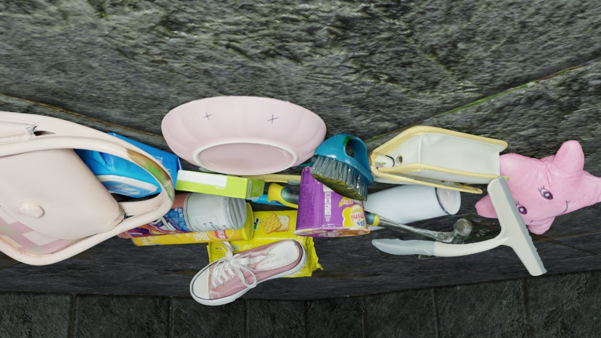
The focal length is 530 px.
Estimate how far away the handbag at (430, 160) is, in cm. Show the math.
Edges: (371, 152), (499, 167)
Actual size across the view ~ 17.9 cm
Size in the image = sqrt((499 - 371)**2 + (167 - 152)**2) = 129 px
Distance = focal length * actual size / size in the image = 530 * 17.9 / 129 = 73.5 cm
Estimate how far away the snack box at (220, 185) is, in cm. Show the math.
Edges: (176, 179), (263, 190)
Actual size across the view ~ 11.6 cm
Size in the image = sqrt((263 - 176)**2 + (190 - 179)**2) = 88 px
Distance = focal length * actual size / size in the image = 530 * 11.6 / 88 = 69.9 cm
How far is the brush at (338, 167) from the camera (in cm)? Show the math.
Edges: (343, 133), (343, 196)
Actual size across the view ~ 7.9 cm
Size in the image = 196 - 133 = 63 px
Distance = focal length * actual size / size in the image = 530 * 7.9 / 63 = 66.5 cm
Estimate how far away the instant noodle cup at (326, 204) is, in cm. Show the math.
Edges: (293, 232), (369, 232)
Actual size across the view ~ 11.1 cm
Size in the image = 369 - 293 = 76 px
Distance = focal length * actual size / size in the image = 530 * 11.1 / 76 = 77.4 cm
